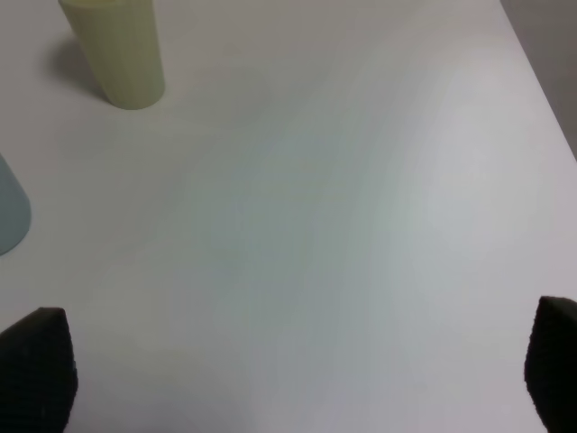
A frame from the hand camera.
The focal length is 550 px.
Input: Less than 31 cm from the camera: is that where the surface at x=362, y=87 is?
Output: No
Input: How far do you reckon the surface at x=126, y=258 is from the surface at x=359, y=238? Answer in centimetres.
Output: 17.3
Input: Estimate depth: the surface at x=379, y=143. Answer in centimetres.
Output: 48.6
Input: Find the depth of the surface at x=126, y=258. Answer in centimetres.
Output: 39.7
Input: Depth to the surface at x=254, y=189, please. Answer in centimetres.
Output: 44.4
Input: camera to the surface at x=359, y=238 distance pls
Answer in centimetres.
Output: 42.2
